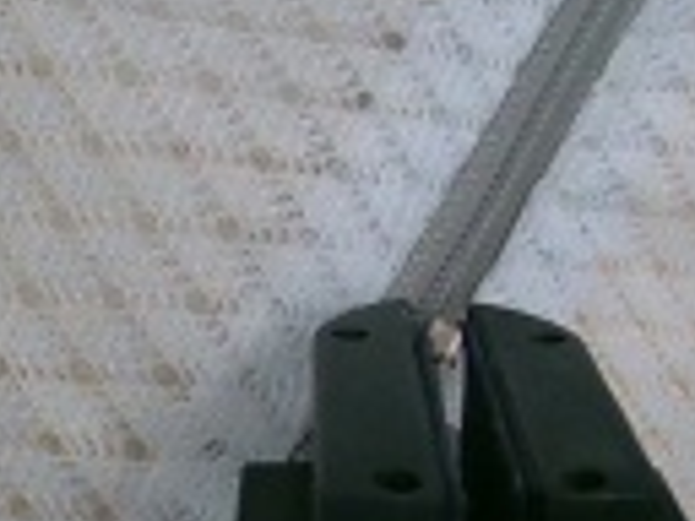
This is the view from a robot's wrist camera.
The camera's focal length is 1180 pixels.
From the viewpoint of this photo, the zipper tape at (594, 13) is 129 mm away.
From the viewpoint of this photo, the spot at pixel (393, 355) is 87 mm away.
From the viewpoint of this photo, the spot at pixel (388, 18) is 124 mm away.
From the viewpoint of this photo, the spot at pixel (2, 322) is 107 mm away.
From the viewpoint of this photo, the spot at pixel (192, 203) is 114 mm away.
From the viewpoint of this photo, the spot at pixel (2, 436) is 105 mm away.
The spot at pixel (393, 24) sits 124 mm from the camera.
